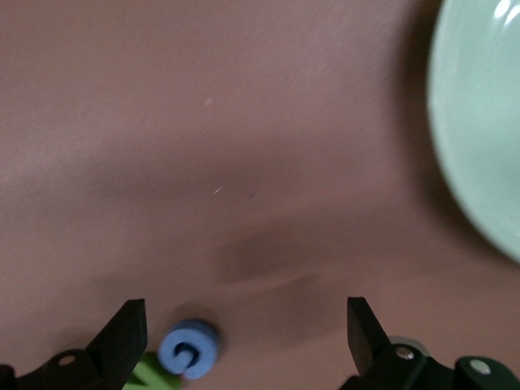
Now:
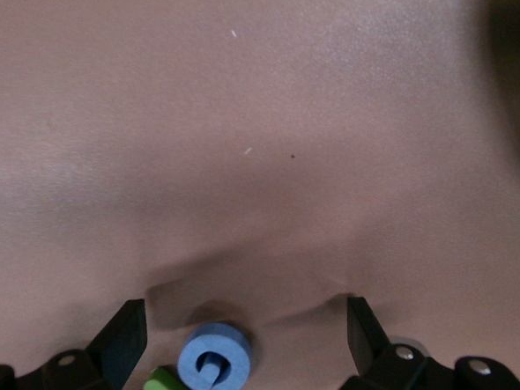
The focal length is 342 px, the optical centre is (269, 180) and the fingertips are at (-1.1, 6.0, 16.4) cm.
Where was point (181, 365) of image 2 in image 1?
[161, 352]
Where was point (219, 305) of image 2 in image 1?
[194, 306]
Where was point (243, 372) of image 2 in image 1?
[211, 359]
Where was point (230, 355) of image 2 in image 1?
[201, 345]
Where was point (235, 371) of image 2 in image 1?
[205, 358]
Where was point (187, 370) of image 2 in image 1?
[166, 355]
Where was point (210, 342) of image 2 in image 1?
[185, 334]
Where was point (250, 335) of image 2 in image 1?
[218, 330]
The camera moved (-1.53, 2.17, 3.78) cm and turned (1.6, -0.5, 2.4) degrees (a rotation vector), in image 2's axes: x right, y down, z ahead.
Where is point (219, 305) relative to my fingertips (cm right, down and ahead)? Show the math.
In image 1: (194, 306)
Lens distortion: small
Corrected for the turn = (194, 306) rotated by (-1.6, 0.5, -2.4) degrees = (202, 320)
Shift in x = 202 - 219 = -17 px
Pixels from centre = 202 - 269 = -67 px
Depth = (focal length · move right - pixels from centre · move ahead) / shift = (342 · (-1.53) - (-67) · 3.78) / (-17) = (-523.26 - (-253.26)) / (-17) = -270 / (-17) = 15.9 cm
Right of the camera = (x - centre x) · depth / focal length = (219 - 269) · 15.9 / 342 = -2.3 cm
Down from the camera = (y - centre y) · depth / focal length = (305 - 180) · 15.9 / 342 = 5.8 cm
From the fingertips = (right, down, depth) - fingertips = (-2.3, 5.8, 15.9) - (-1.1, 6.0, 16.4) = (-1.2, -0.2, -0.5) cm
Between the fingers? yes
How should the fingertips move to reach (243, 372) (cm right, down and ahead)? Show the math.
In image 1: (211, 359)
Lens distortion: small
Corrected for the turn = (211, 359) rotated by (-1.6, 0.5, -2.4) degrees = (221, 373)
Shift in x = 221 - 243 = -22 px
Pixels from centre = 221 - 269 = -48 px
Depth = (focal length · move right - pixels from centre · move ahead) / shift = (342 · (-1.53) - (-48) · 3.78) / (-22) = (-523.26 - (-181.44)) / (-22) = -341.82 / (-22) = 15.5 cm
Right of the camera = (x - centre x) · depth / focal length = (243 - 269) · 15.5 / 342 = -1.2 cm
Down from the camera = (y - centre y) · depth / focal length = (372 - 180) · 15.5 / 342 = 8.7 cm
From the fingertips = (right, down, depth) - fingertips = (-1.2, 8.7, 15.5) - (-1.1, 6.0, 16.4) = (-0.1, 2.7, -0.9) cm
Between the fingers? no
